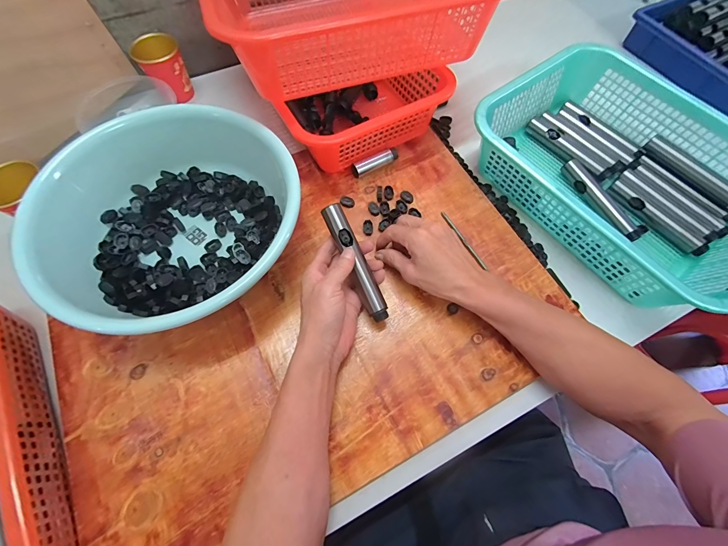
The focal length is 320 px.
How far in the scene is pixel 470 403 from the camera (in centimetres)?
38.1

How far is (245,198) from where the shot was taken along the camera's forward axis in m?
0.468

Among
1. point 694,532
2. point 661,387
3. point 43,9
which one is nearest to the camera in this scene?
point 694,532

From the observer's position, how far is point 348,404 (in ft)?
1.237

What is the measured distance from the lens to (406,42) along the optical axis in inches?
16.22

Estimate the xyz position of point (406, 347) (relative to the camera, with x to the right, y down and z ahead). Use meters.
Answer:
(0.053, 0.093, 0.405)

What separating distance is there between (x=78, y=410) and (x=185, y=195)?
29.6 centimetres

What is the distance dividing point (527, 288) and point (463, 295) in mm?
121

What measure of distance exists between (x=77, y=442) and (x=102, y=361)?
0.085m

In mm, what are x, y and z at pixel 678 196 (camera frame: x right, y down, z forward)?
(476, -116, 491)

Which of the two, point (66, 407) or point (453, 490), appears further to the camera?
point (453, 490)

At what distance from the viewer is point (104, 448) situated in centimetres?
35.2

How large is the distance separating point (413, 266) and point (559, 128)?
1.269 feet

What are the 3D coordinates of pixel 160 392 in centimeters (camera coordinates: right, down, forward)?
(-23.5, 13.8, 37.5)

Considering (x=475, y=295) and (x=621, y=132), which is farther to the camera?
(x=621, y=132)

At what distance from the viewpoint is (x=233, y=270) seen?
41.0 centimetres

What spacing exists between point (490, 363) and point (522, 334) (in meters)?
0.055

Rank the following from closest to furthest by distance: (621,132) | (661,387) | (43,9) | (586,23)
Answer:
(661,387), (43,9), (621,132), (586,23)

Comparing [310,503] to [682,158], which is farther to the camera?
[682,158]

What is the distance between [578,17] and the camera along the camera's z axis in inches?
28.79

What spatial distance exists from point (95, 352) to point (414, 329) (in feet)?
1.278

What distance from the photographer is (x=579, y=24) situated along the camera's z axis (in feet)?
2.383

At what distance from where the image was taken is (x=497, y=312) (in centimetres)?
37.5
